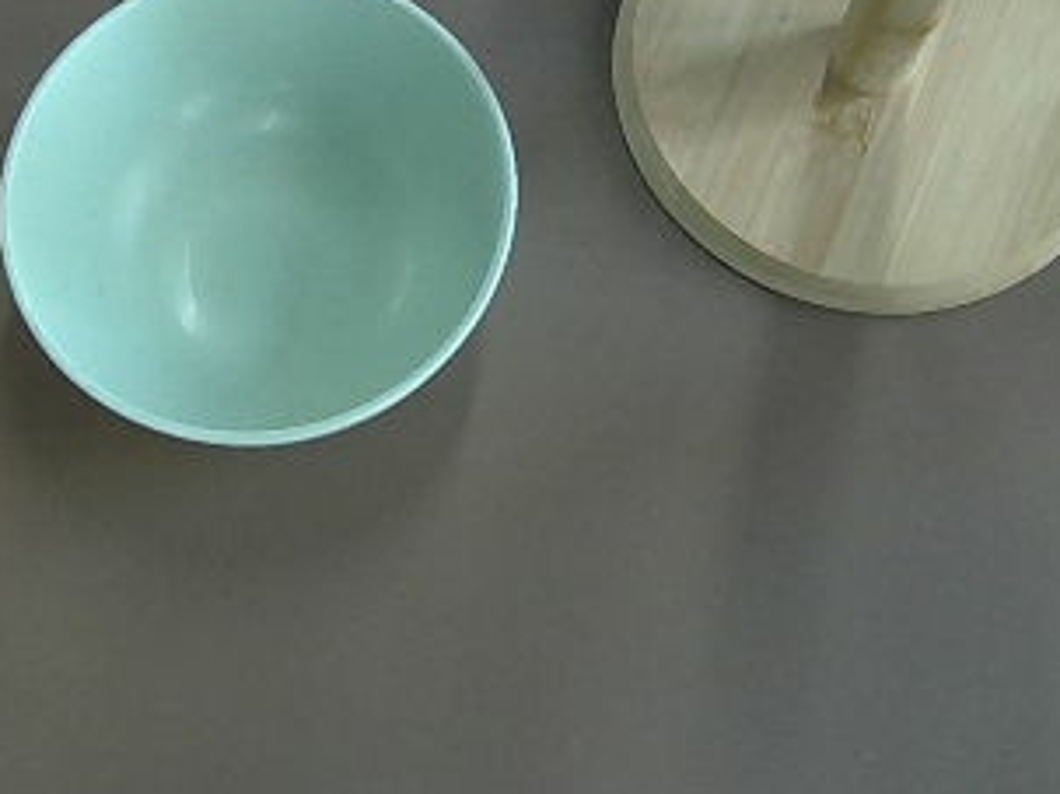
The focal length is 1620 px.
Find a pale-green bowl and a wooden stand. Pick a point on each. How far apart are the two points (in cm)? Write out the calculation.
Pale-green bowl: at (260, 169), depth ≈ 46.8 cm
Wooden stand: at (869, 47), depth ≈ 44.3 cm
Offset in the image plane ≈ 17.2 cm
Depth offset = 46.8 - 44.3 = 2.5 cm
Straight-line distance = √(offset in the image plane² + depth offset²) = √(17.2² + 2.5²) = 17.4 cm
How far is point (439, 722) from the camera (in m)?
0.425
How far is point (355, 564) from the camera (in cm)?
44.1
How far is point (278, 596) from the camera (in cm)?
43.8
